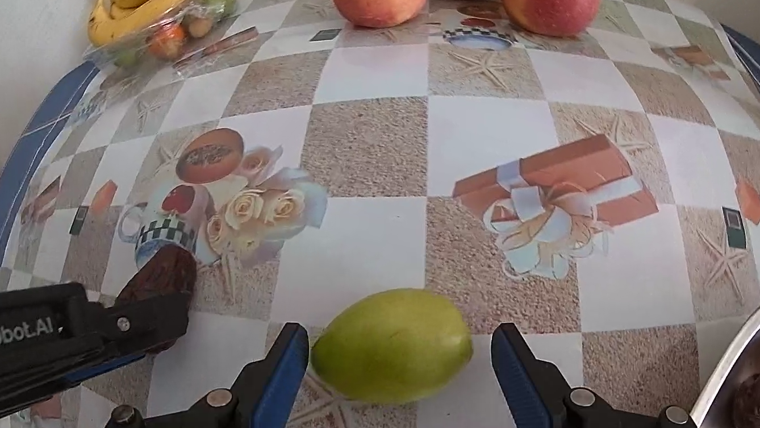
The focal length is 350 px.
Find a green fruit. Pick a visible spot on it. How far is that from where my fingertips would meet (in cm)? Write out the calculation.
Where the fingertips would meet: pixel (399, 335), depth ≈ 12.9 cm
Green fruit: pixel (397, 345), depth ≈ 10.1 cm
Ahead = object depth - fingertip depth = 10.1 - 12.9 = -2.8 cm
Right of the fingertips ≈ -0.1 cm
Down from the fingertips ≈ -0.5 cm
Straight-line distance = √(ahead² + right² + down²) = √((-2.8)² + (-0.1)² + (-0.5)²) = 2.8 cm
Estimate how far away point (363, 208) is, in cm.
15.5
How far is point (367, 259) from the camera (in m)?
0.14
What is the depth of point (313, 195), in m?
0.16
